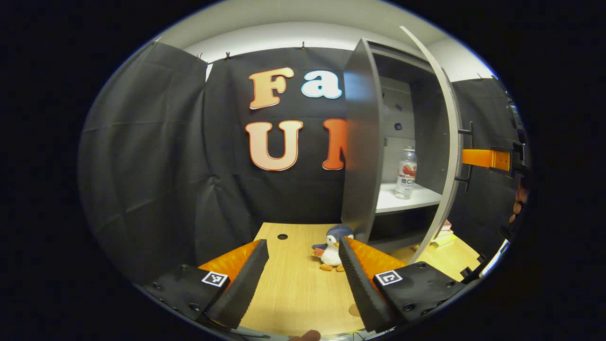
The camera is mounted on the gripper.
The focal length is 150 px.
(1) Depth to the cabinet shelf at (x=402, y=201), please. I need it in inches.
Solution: Maybe 16.4 in.
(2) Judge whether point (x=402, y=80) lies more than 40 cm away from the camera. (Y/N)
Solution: Y.
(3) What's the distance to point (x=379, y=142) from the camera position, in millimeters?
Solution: Close to 329 mm.
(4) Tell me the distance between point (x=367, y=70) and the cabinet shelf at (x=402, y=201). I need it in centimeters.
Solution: I'd say 48.2 cm.
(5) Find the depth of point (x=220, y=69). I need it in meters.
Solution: About 0.701 m from the camera.
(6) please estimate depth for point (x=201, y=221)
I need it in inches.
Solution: It's about 27.8 in away.
